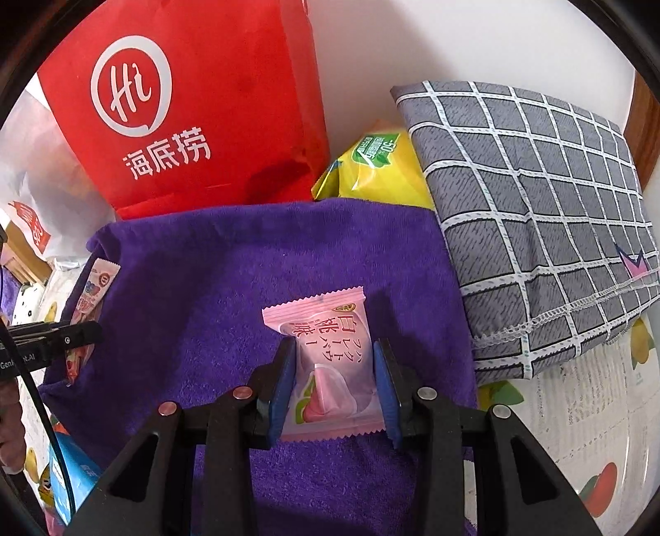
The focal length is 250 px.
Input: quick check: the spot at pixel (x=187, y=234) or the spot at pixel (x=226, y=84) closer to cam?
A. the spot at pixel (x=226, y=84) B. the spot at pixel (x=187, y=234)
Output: A
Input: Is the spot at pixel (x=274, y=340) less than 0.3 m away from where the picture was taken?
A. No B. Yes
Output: B
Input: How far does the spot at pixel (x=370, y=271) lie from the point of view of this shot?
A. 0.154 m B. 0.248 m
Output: A
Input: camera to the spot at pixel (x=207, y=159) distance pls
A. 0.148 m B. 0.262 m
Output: A
